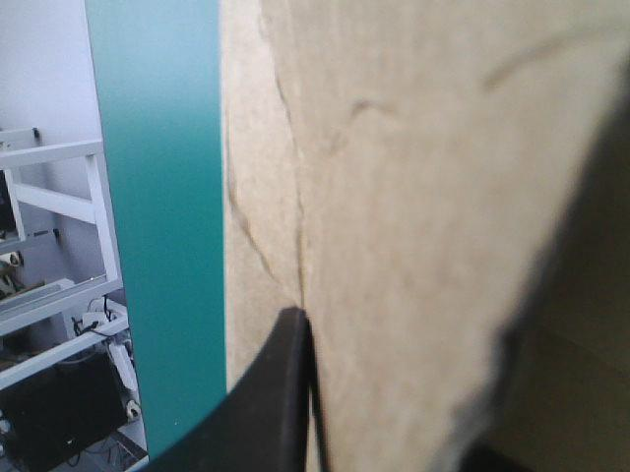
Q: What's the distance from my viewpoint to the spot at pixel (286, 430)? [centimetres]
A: 6.8
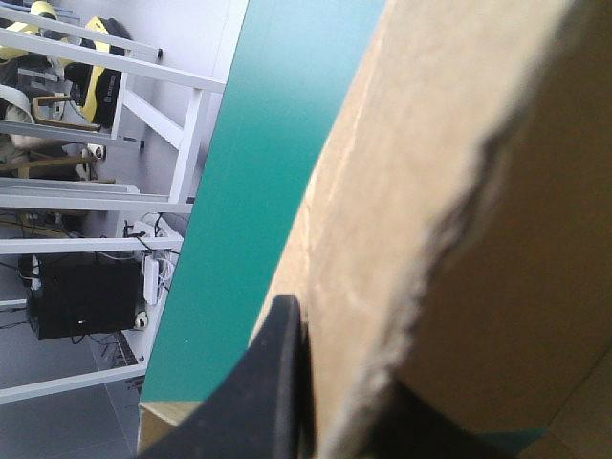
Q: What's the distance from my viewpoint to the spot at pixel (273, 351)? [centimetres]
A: 8.8
